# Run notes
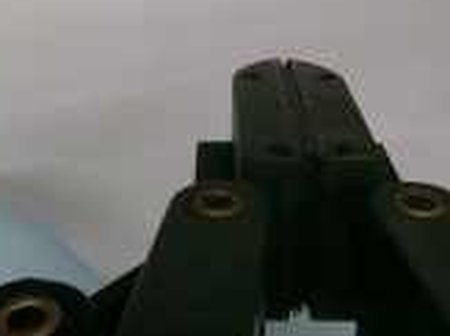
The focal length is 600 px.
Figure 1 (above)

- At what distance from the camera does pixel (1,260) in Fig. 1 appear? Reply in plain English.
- The estimated depth of pixel (1,260) in Fig. 1 from the camera is 14.8 cm.
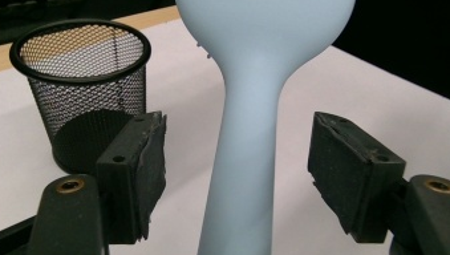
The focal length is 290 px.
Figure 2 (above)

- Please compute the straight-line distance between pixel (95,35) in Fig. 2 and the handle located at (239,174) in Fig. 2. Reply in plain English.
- The straight-line distance between pixel (95,35) in Fig. 2 and the handle located at (239,174) in Fig. 2 is 19.6 cm.
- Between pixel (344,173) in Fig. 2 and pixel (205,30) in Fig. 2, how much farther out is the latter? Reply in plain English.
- The depth of pixel (205,30) in Fig. 2 exceeds that of pixel (344,173) in Fig. 2 by 2.7 cm.
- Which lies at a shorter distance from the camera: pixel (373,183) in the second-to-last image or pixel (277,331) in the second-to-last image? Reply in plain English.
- Between pixel (373,183) in the second-to-last image and pixel (277,331) in the second-to-last image, the one closer to the camera is pixel (373,183) in the second-to-last image.
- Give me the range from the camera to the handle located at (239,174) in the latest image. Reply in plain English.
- Along the camera's viewing axis, the handle located at (239,174) in the latest image is 10.2 cm out.
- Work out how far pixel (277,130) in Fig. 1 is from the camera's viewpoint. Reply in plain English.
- Pixel (277,130) in Fig. 1 lies at roughly 8.1 cm from the camera.
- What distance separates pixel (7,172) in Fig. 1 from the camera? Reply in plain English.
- Measured from the camera, pixel (7,172) in Fig. 1 is 15.5 cm away.
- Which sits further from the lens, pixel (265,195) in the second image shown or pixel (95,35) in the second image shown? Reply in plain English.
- Of pixel (95,35) in the second image shown and pixel (265,195) in the second image shown, the more remote from the camera is pixel (95,35) in the second image shown.
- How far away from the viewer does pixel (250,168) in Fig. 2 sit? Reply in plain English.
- The distance between the lens and pixel (250,168) in Fig. 2 is 10.2 cm.
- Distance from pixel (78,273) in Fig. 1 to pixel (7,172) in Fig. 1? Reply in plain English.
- The distance separating pixel (7,172) in Fig. 1 and pixel (78,273) in Fig. 1 is roughly 3.2 cm.
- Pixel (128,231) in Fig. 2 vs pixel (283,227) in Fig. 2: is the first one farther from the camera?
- no
